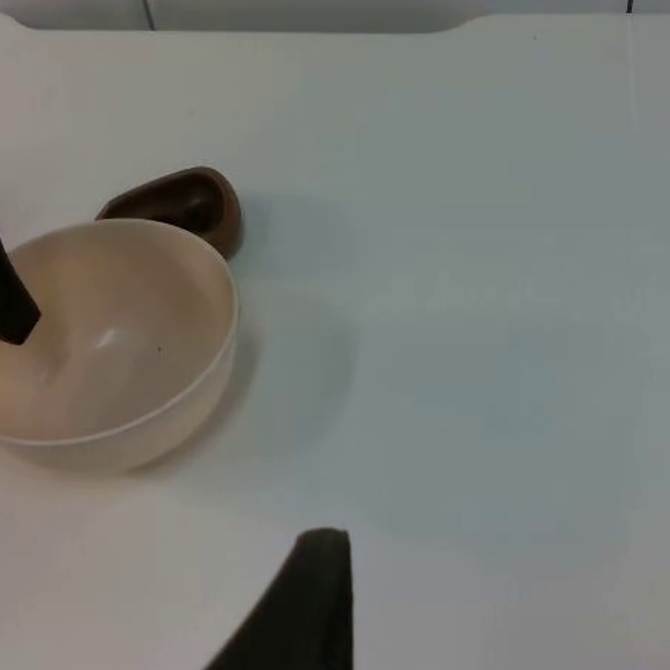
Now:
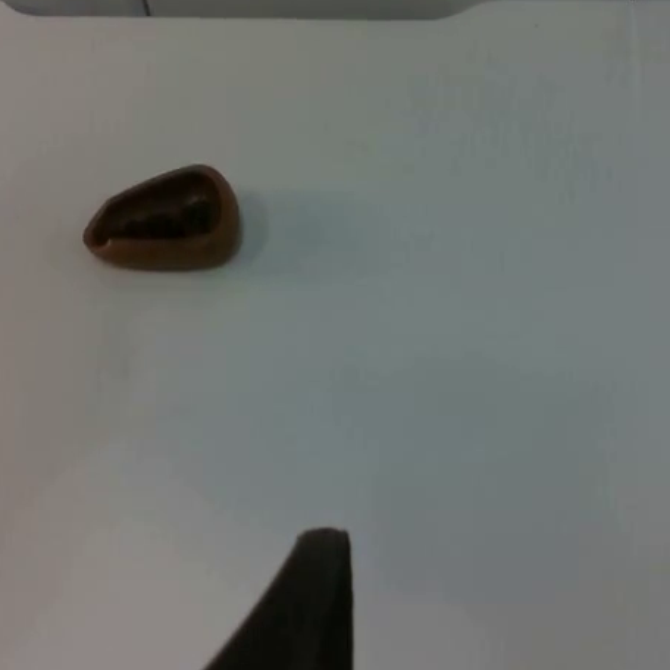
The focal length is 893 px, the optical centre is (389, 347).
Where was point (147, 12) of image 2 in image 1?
[150, 25]
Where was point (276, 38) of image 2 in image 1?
[279, 49]
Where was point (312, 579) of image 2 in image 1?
on the gripper
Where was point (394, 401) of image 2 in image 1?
[396, 395]
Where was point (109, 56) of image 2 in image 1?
[113, 66]
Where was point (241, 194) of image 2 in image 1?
[243, 196]
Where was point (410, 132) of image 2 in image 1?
[411, 138]
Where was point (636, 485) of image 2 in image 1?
[640, 476]
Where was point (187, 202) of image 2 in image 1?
[189, 202]
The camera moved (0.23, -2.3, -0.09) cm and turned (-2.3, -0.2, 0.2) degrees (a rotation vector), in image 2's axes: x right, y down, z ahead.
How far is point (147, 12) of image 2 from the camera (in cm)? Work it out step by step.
Match in image 1: (150, 25)
Lens distortion: small
Without the rotation = (150, 25) rotated by (2.3, 0.2, -0.2) degrees = (148, -15)
Shift in y = -15 - 12 = -27 px
Pixels from centre = -15 - 347 = -362 px
Depth = (focal length × move down - pixels from centre × move ahead) / shift = (893 × (-2.3) - (-362) × (-0.09)) / (-27) = (-2053.9 - 32.58) / (-27) = -2086.48 / (-27) = 77.3 cm
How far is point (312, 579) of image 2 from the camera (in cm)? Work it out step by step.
Match in image 1: it moves with the camera, so can't triangulate
Depth ≈ 10.0 cm
